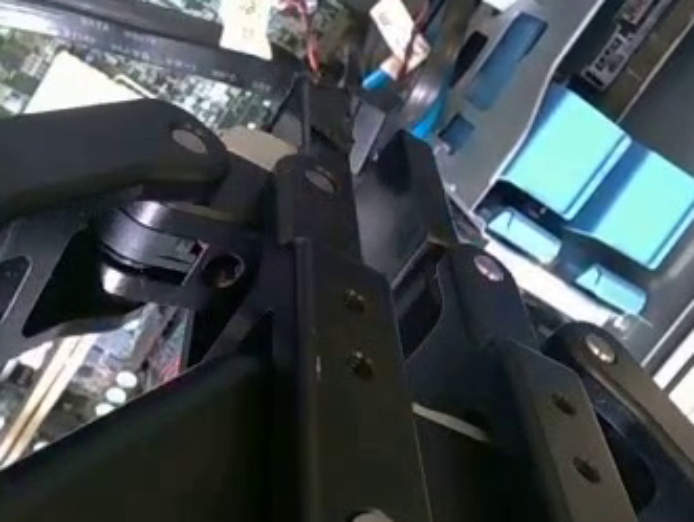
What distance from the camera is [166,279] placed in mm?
108

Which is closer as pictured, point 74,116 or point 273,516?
point 273,516

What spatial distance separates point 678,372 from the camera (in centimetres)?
22.4

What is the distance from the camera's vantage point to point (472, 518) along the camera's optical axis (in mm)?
82

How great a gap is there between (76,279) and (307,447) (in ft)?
0.14

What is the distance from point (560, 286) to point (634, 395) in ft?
0.36

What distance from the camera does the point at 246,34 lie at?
0.18 meters

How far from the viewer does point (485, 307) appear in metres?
0.11

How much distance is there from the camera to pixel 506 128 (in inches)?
8.26

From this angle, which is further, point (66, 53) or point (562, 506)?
point (66, 53)

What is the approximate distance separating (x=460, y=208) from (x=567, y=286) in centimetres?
3.5

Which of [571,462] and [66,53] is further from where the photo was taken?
[66,53]

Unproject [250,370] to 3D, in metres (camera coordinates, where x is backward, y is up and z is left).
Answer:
(-0.087, -0.011, 0.010)

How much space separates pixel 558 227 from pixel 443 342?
11.8 centimetres

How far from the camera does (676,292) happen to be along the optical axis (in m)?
0.23

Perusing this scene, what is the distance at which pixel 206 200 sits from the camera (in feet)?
0.35

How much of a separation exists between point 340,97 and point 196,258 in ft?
0.17

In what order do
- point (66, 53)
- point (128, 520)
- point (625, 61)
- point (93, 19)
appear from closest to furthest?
point (128, 520) → point (93, 19) → point (625, 61) → point (66, 53)

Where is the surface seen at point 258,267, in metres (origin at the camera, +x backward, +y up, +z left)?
(-0.105, -0.001, 0.011)

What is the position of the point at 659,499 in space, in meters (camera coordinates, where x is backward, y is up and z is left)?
(-0.102, -0.028, -0.037)

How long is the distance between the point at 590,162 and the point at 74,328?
0.472ft

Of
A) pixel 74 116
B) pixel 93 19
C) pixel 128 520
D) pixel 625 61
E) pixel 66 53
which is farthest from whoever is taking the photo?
pixel 66 53

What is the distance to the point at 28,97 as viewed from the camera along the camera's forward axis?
0.30 metres
